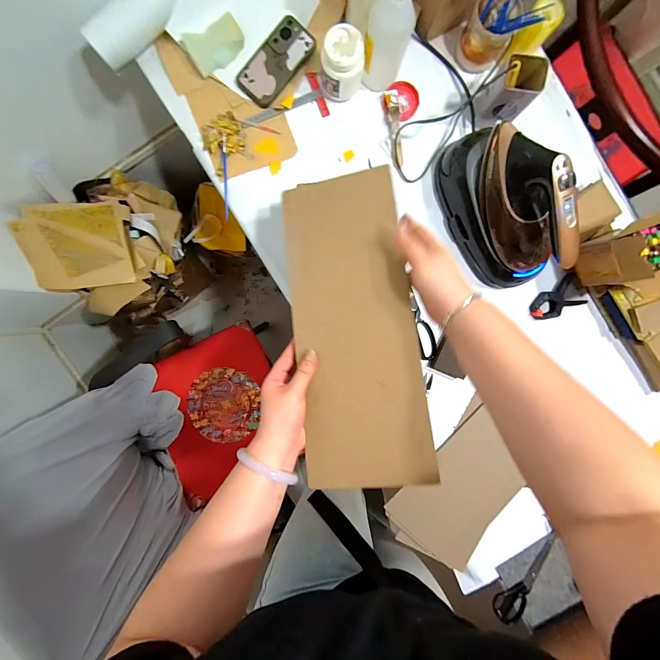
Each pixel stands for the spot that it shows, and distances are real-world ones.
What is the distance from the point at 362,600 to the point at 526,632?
74.1 cm

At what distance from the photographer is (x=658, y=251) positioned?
535 mm

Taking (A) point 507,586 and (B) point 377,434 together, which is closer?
(B) point 377,434

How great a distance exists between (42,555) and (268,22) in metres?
1.12

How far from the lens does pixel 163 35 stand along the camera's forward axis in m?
0.57

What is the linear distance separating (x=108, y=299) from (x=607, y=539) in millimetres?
1091

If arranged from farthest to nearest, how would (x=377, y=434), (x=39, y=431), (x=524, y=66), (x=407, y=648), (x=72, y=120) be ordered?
1. (x=72, y=120)
2. (x=39, y=431)
3. (x=524, y=66)
4. (x=377, y=434)
5. (x=407, y=648)

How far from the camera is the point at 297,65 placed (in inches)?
23.88

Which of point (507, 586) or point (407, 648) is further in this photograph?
point (507, 586)

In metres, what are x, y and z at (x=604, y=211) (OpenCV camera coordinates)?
(0.521, -0.226, 0.594)

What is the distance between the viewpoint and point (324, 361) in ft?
1.45

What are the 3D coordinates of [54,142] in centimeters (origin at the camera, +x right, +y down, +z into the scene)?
(-68.2, -46.5, 77.4)

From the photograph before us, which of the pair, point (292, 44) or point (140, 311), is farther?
point (140, 311)

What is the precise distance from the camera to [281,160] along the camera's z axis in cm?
62.6

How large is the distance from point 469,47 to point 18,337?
127.8 cm

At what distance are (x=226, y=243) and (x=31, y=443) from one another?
0.72 m

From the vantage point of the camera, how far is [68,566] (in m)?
0.64

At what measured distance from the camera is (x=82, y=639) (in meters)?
0.60

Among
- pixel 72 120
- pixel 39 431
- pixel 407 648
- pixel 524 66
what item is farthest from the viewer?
pixel 72 120

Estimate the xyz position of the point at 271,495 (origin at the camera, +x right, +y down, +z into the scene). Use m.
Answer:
(-0.072, 0.203, 0.383)

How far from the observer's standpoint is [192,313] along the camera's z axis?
133.0 cm

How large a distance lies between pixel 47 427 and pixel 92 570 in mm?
312

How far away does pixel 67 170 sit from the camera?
83.0cm
